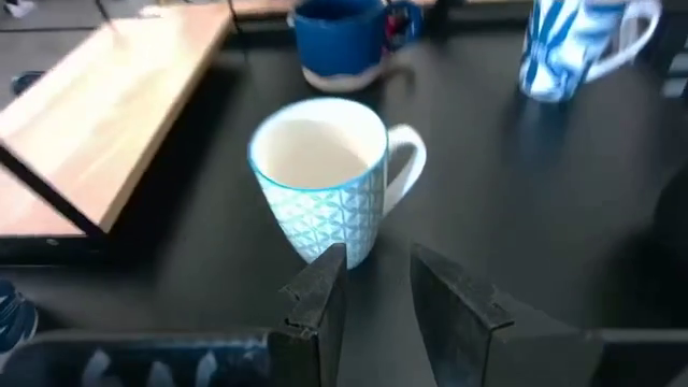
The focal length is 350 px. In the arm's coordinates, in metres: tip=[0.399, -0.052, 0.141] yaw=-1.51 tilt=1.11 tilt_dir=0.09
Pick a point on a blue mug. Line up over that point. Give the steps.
Blue mug: at (339, 39)
Going straight down, the gripper lands at: (380, 386)
Gap right in the picture ≈ -0.023 m
Gap up in the picture ≈ 0.324 m
Picture right, in the arm's axes = (cos(yaw), sin(yaw)) = (cos(-1.51), sin(-1.51)) = (0.061, -0.998)
Picture up, in the arm's axes = (-sin(yaw), cos(yaw)) = (0.998, 0.061)
Move = gap right · picture right + gap up · picture up = -0.023 · (0.061, -0.998) + 0.324 · (0.998, 0.061) = (0.322, 0.043) m
Target = tip + move = (0.399, -0.052) + (0.322, 0.043) = (0.721, -0.009) m
Length of the move = √(0.322² + 0.043²) = 0.325 m
Lined up already (within 0.02 m)? 0.325 ≥ 0.02, so no
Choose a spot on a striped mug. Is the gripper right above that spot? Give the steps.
Striped mug: at (569, 43)
Going straight down, the gripper lands at: (380, 386)
Gap right in the picture ≈ 0.202 m
Gap up in the picture ≈ 0.276 m
Picture right, in the arm's axes = (cos(yaw), sin(yaw)) = (cos(-1.51), sin(-1.51)) = (0.061, -0.998)
Picture up, in the arm's axes = (-sin(yaw), cos(yaw)) = (0.998, 0.061)
Move = gap right · picture right + gap up · picture up = 0.202 · (0.061, -0.998) + 0.276 · (0.998, 0.061) = (0.288, -0.185) m
Target = tip + move = (0.399, -0.052) + (0.288, -0.185) = (0.687, -0.237) m
Length of the move = √(0.288² + (-0.185)²) = 0.342 m
Lined up (within 0.02 m)? 0.342 ≥ 0.02, so no
